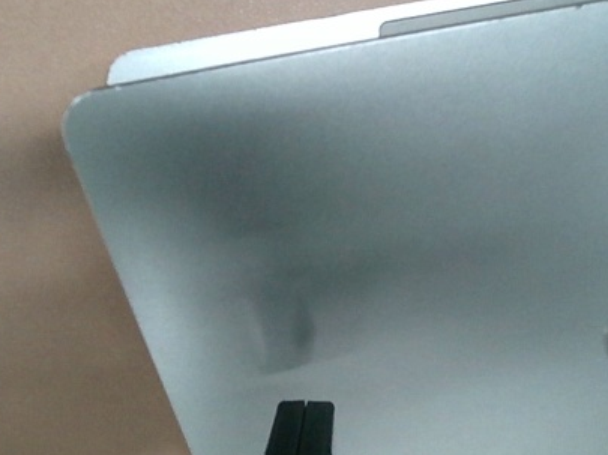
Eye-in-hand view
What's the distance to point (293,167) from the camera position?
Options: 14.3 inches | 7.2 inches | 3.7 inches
7.2 inches
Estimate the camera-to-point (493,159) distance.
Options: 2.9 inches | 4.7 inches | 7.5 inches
7.5 inches
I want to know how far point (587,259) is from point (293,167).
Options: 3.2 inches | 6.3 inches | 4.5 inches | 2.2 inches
4.5 inches
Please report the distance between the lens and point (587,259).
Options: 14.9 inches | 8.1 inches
8.1 inches
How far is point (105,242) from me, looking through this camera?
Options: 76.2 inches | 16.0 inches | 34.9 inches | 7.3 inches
7.3 inches
